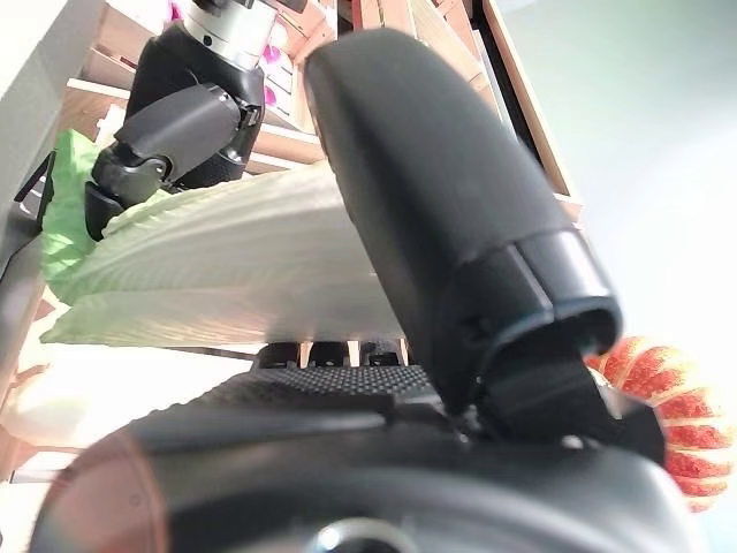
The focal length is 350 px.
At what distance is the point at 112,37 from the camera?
454mm

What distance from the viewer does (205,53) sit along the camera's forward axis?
0.223 metres

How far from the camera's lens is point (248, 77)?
0.235m

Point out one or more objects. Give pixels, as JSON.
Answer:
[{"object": "cabbage", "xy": [230, 264]}]

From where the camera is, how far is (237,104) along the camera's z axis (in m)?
0.231

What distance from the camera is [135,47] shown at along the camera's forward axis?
0.468 m

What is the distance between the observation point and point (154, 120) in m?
0.190

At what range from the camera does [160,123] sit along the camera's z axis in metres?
0.190
